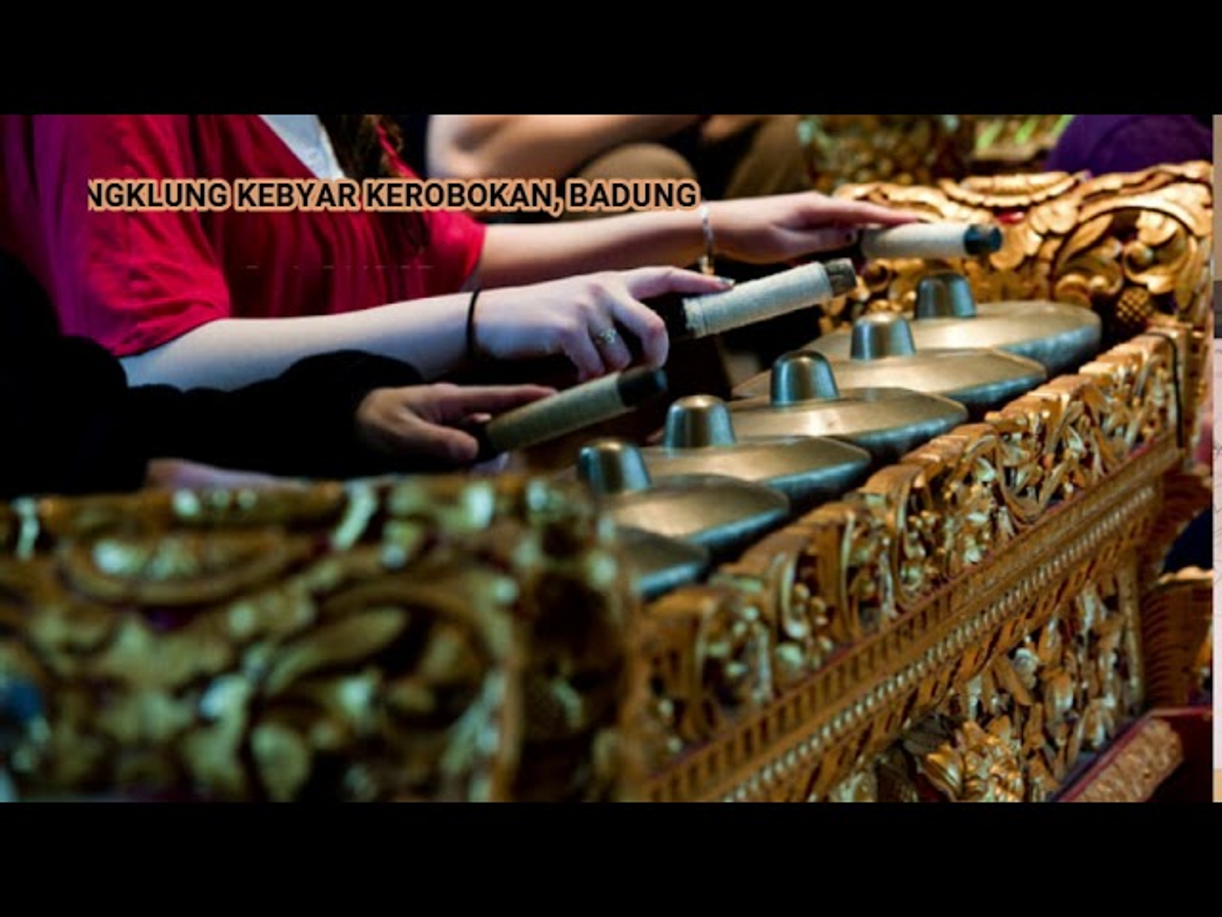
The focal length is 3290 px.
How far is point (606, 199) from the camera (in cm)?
282.9
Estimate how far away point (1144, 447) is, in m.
3.31
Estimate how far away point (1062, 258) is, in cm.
355.4
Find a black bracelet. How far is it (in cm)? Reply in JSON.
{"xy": [472, 327], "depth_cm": 266.9}
